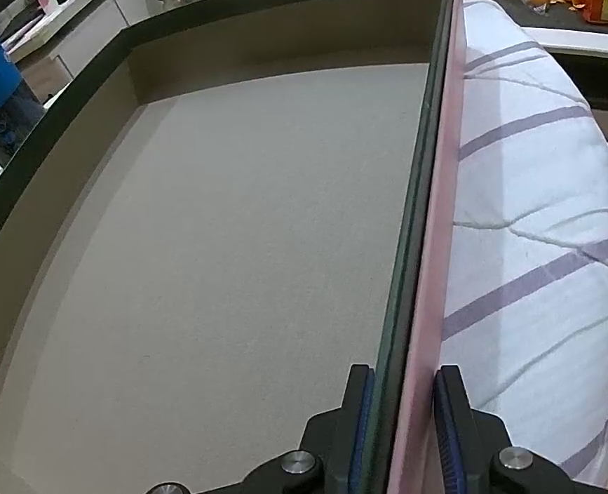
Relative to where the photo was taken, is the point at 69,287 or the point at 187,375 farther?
the point at 69,287

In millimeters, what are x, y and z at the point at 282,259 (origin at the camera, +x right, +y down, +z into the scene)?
(-9, 5, 170)

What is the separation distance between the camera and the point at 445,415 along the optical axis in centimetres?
8.5

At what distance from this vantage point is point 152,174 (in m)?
0.24

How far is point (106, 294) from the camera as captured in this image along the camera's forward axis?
0.20 m

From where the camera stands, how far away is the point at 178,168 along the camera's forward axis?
0.23m

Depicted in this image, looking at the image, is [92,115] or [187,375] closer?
[187,375]

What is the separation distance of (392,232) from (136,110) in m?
0.24

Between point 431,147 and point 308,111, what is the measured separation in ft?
0.42

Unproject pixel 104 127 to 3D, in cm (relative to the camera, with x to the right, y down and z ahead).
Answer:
(-14.3, -8.3, 27.5)

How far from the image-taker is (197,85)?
11.16 inches

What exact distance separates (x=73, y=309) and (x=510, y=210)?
207 millimetres

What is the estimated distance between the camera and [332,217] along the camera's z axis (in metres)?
0.17

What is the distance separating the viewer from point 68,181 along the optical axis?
0.25 meters

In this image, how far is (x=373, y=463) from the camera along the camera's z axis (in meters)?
0.07

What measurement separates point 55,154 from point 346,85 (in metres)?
0.18

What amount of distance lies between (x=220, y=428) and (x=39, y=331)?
0.13 m

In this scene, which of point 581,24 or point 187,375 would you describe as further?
point 581,24

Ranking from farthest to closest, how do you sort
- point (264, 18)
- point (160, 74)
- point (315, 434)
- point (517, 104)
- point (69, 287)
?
point (160, 74)
point (264, 18)
point (69, 287)
point (517, 104)
point (315, 434)

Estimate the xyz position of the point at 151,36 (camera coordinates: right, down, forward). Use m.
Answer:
(-0.116, -0.149, 0.273)

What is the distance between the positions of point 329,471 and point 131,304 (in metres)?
0.14

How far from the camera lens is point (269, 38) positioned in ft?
0.82

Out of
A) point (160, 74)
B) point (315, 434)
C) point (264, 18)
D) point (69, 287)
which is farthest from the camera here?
point (160, 74)
